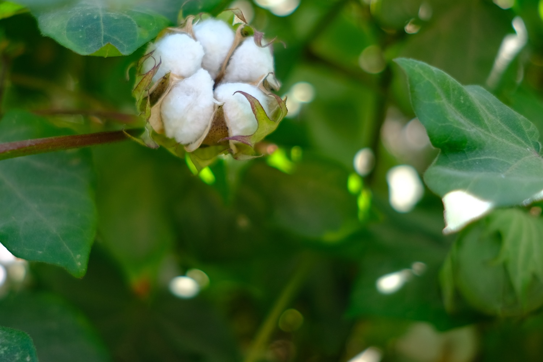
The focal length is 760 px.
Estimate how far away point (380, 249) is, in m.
0.508
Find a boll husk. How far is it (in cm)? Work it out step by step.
Location: (209, 91)
Opposite edges: (139, 61), (280, 121)
Span in pixels = √((280 - 139)² + (121 - 61)²) = 153 px
Real span ≈ 7.0 cm
Distance from the camera = focal length · real span / span in pixels = 760 · 7.0 / 153 = 34.8 cm
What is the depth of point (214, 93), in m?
0.349
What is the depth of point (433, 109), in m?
0.347
